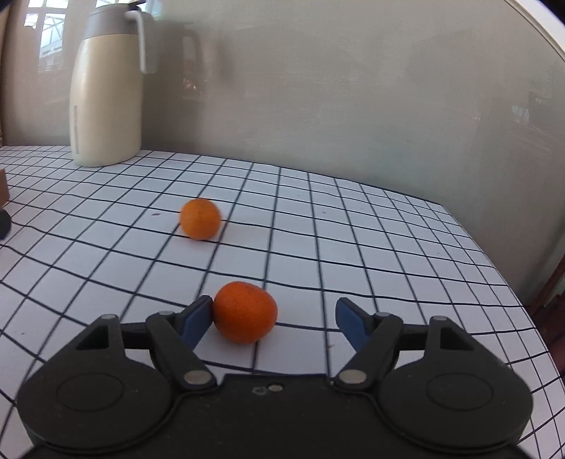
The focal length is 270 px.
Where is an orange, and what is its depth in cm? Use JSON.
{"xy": [244, 309], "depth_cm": 12.1}
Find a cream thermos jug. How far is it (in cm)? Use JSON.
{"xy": [116, 50], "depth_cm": 27.2}
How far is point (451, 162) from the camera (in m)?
0.451
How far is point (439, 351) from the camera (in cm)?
6.2
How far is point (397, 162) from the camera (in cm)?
46.7
